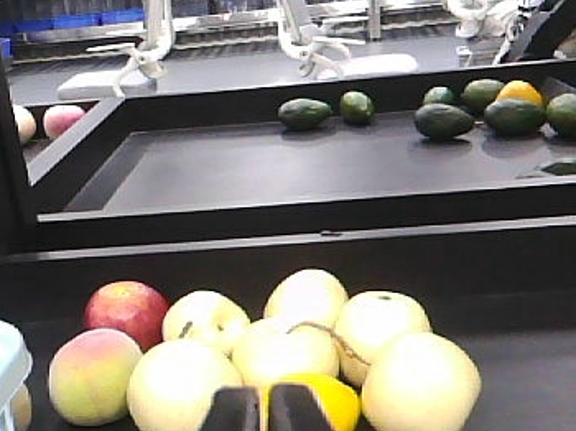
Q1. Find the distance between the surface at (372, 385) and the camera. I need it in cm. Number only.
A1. 57.5

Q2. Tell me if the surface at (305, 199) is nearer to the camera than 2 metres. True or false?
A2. true

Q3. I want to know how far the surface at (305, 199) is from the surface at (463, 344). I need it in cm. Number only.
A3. 26.4

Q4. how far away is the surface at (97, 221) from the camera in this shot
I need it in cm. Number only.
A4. 90.8

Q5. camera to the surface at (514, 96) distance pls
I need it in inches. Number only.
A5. 53.8

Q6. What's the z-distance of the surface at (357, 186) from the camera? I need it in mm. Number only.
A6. 1159

